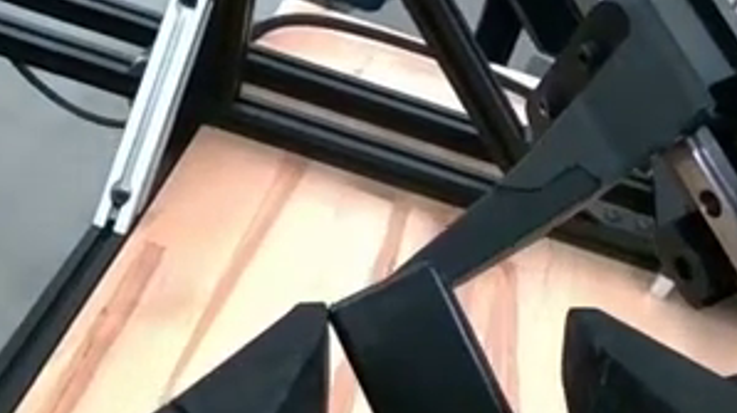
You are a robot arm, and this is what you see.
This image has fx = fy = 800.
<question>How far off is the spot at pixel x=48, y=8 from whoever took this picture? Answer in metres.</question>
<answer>0.551 metres.</answer>
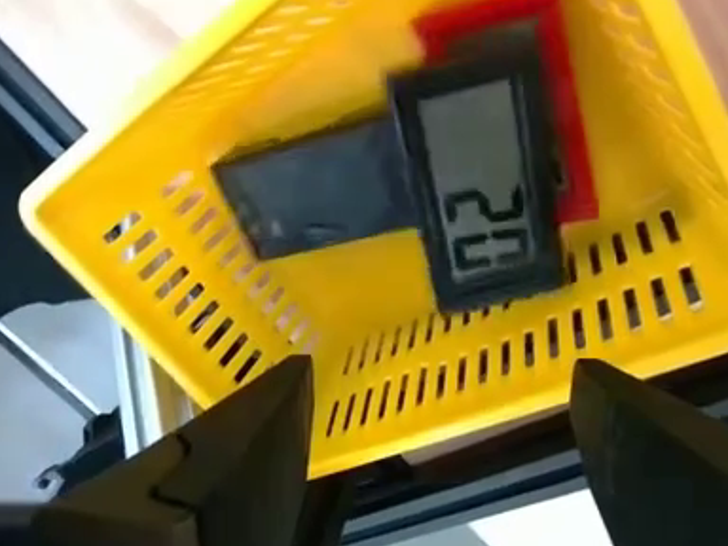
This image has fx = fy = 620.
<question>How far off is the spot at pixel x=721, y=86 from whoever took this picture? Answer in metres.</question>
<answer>0.151 metres.</answer>
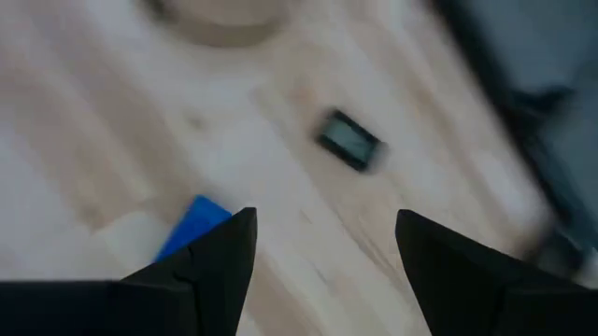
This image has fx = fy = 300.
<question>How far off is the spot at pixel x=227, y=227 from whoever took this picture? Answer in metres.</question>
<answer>0.087 metres.</answer>
